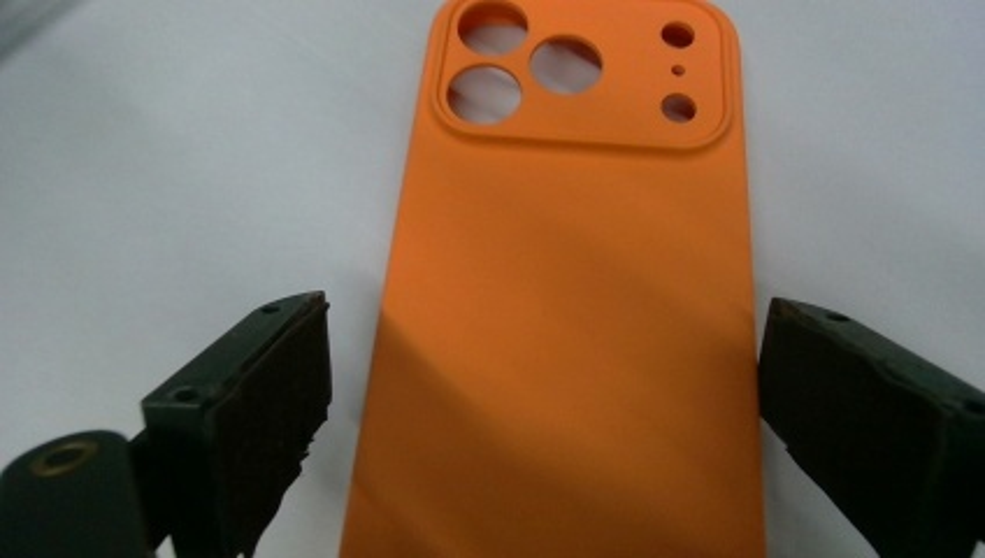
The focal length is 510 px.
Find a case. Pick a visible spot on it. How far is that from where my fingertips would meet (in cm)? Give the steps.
Where the fingertips would meet: pixel (531, 308), depth ~ 11.2 cm
Case: pixel (570, 315), depth ~ 9.0 cm
Ahead = object depth - fingertip depth = 9.0 - 11.2 = -2.2 cm
Right of the fingertips ~ 0.5 cm
Down from the fingertips ~ 0.0 cm
Straight-line distance = sqrt(ahead**2 + right**2 + down**2) = sqrt((-2.2)**2 + 0.5**2 + 0.0**2) = 2.3 cm
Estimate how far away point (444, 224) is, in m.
0.096
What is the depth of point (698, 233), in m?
0.093
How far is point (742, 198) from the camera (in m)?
0.094
